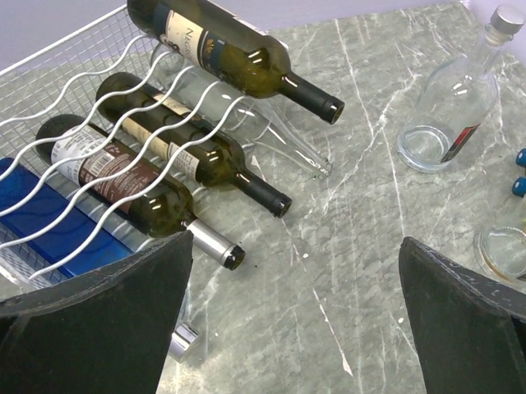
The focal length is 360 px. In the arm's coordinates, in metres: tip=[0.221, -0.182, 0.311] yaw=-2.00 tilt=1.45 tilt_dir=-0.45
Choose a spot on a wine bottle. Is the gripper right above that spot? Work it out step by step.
Wine bottle: pixel (159, 213)
Where the gripper would land: (264, 354)
Gap right in the image ≈ -0.132 m
Gap up in the image ≈ 0.135 m
Image right, in the arm's axes = (cos(yaw), sin(yaw)) = (cos(-2.00), sin(-2.00)) = (-0.416, -0.909)
Image up, in the arm's axes = (-sin(yaw), cos(yaw)) = (0.909, -0.416)
Move = gap right × image right + gap up × image up = -0.132 × (-0.416, -0.909) + 0.135 × (0.909, -0.416) = (0.178, 0.064) m
New position = tip + move = (0.221, -0.182) + (0.178, 0.064) = (0.399, -0.118) m
Distance to move = √(0.178² + 0.064²) = 0.189 m
Lined up (within 0.02 m)? 0.189 ≥ 0.02, so no
